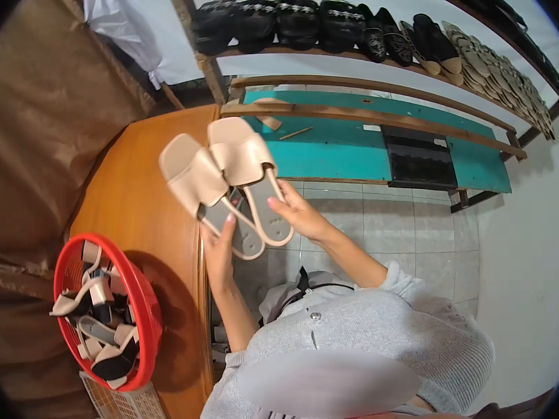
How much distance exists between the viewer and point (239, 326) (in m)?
0.33

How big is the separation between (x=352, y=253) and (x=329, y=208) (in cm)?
103.7

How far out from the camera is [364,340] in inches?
7.29

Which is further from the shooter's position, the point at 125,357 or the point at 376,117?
the point at 376,117

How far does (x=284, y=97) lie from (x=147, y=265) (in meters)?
0.84

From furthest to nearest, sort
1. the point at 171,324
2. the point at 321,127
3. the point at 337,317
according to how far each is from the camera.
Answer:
the point at 321,127
the point at 171,324
the point at 337,317

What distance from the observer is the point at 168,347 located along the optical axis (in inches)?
20.02

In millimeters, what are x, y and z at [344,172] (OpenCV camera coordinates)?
(241, -137, 768)

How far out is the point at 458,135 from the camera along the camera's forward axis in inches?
21.02

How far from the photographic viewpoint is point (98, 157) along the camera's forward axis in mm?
692

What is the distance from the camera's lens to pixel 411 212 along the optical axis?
1271 mm

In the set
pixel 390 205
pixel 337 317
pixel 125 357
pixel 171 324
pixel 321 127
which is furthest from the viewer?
pixel 390 205

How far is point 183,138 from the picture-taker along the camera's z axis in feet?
0.99

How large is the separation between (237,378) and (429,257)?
1.47 metres

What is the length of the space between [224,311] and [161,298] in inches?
14.33

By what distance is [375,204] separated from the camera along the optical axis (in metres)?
1.30

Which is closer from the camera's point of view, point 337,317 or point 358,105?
point 337,317

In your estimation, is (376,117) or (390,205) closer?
(376,117)

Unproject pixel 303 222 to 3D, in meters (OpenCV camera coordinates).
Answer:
(0.034, 0.019, 0.307)

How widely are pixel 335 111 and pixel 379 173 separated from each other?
1.018 ft

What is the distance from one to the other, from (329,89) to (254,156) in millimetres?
1734

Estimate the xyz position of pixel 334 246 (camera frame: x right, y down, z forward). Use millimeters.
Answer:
(83, 57, 318)

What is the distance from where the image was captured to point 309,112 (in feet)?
1.95
